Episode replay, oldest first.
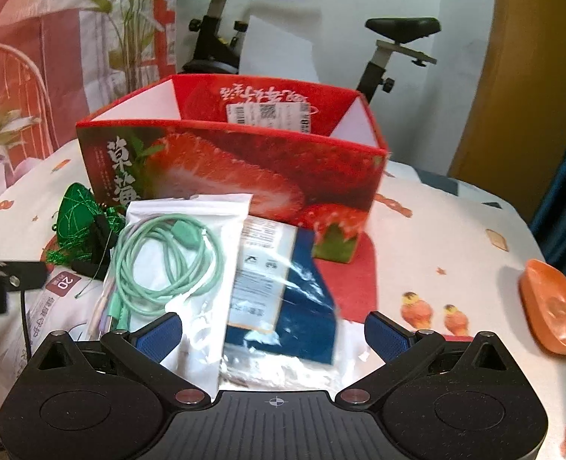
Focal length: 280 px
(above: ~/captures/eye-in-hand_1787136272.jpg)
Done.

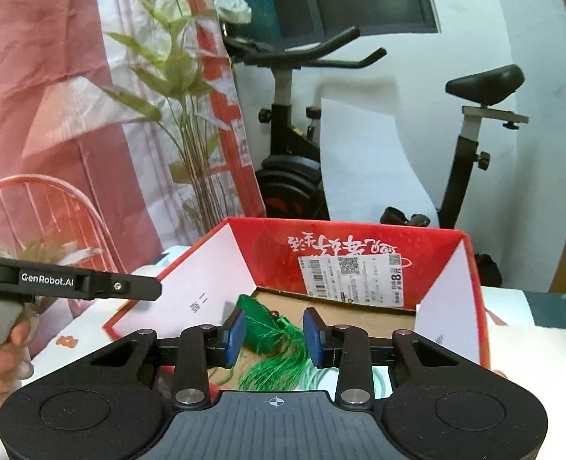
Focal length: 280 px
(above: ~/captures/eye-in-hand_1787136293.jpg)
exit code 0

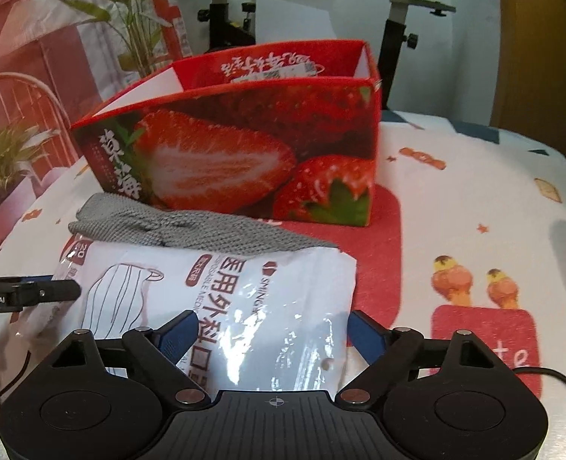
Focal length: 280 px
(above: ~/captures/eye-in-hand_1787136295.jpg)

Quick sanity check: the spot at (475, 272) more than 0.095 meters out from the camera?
yes
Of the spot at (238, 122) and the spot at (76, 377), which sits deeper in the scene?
the spot at (238, 122)
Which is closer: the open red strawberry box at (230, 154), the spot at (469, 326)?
the spot at (469, 326)
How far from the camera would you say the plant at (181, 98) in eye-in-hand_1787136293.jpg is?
0.612 meters
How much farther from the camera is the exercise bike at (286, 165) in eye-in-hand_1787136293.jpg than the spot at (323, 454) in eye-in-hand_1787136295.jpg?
0.886 meters
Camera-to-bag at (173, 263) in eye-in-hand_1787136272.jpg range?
0.195 meters
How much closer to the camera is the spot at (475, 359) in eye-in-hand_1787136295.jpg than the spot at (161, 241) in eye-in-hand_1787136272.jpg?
0.137 meters
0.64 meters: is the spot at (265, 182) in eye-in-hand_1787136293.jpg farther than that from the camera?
yes
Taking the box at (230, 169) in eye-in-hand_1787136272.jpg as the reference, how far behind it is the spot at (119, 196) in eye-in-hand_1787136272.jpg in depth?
0.041 meters
